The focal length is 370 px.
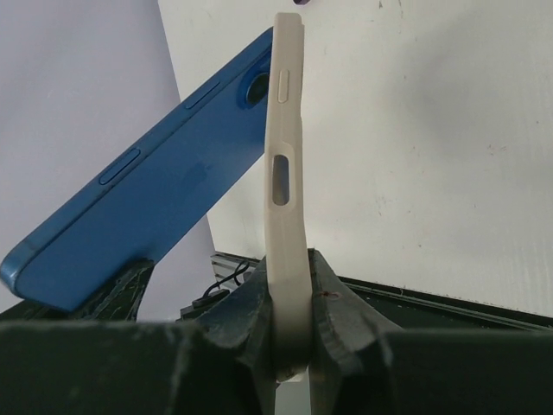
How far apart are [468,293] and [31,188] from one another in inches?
29.65

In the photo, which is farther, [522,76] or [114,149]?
[114,149]

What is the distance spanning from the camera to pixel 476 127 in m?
0.233

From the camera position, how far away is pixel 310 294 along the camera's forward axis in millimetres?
98

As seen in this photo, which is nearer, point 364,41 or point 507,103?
point 507,103

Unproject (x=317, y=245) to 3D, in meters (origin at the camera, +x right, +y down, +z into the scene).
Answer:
(0.050, 0.045, 0.444)

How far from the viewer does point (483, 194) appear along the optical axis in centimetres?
24.0

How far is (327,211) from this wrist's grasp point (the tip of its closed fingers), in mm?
266

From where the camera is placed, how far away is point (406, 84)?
10.81 inches

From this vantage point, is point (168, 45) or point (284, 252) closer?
point (284, 252)

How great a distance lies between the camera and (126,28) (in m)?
0.791

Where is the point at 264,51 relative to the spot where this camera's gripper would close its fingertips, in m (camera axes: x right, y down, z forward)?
(-0.012, -0.082, 0.002)

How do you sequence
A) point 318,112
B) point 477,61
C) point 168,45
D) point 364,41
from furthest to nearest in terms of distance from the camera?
point 168,45 > point 318,112 > point 364,41 > point 477,61

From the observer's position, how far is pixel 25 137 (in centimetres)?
71.2

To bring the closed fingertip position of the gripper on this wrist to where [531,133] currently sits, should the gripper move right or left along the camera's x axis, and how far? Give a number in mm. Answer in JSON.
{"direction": "right", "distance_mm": 139}

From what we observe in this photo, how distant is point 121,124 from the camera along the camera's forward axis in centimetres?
78.2

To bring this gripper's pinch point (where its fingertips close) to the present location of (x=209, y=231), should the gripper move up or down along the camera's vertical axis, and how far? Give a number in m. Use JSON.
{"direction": "down", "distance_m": 0.036}

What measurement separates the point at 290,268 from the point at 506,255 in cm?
20.1

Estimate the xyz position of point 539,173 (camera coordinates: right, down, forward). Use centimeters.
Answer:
(15.2, -2.0, 20.5)

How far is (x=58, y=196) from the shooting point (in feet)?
2.410

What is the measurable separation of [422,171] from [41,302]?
0.824ft

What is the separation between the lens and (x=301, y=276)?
9.9 centimetres

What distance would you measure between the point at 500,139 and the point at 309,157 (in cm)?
21.9

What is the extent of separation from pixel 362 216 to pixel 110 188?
265 mm

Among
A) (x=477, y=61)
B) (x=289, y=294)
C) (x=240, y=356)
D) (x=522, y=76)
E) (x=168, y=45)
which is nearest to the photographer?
(x=240, y=356)

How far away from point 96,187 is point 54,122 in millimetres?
715

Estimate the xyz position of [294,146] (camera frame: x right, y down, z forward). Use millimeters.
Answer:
(5, -18, 110)
